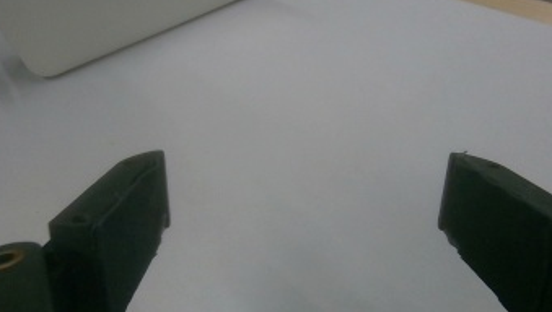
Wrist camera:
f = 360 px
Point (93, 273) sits 6.4 centimeters from the camera.
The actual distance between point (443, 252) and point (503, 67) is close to 18.6 centimeters.
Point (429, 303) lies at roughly 16.8 centimeters from the camera.
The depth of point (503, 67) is 28.5 centimeters.
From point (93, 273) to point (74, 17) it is 31.4 centimeters.
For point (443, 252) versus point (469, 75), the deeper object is point (469, 75).
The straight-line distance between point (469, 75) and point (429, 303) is 19.4 centimeters.
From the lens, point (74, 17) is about 30.2 centimeters away.
